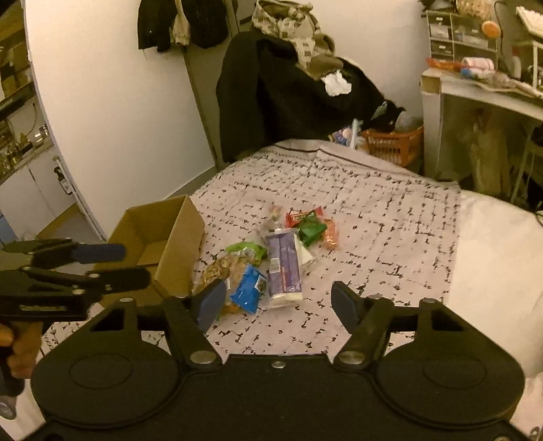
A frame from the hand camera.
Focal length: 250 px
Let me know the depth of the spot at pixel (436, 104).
roughly 16.0 in
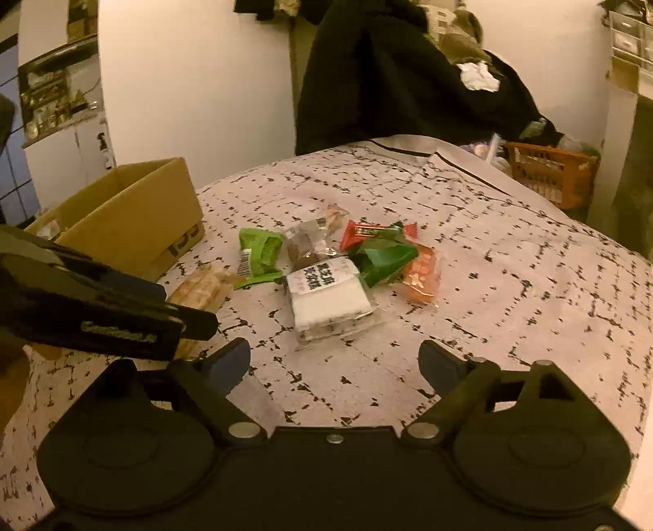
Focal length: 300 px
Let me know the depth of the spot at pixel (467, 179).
roughly 15.5 in
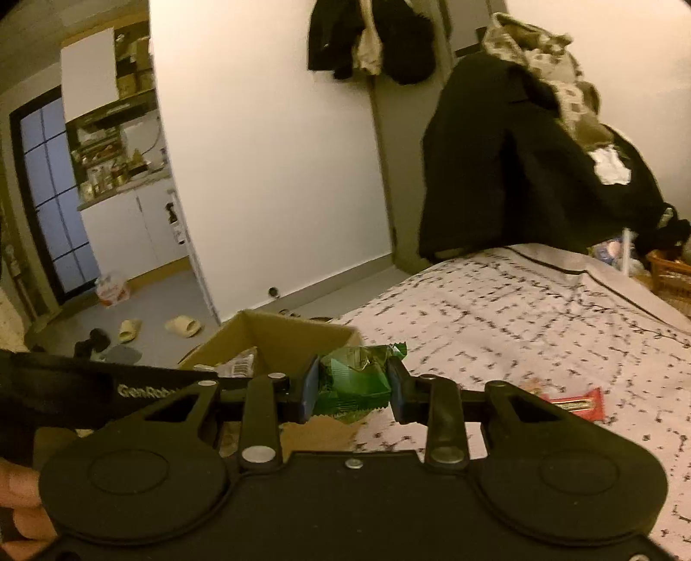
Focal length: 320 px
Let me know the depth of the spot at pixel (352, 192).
roughly 57.8 in
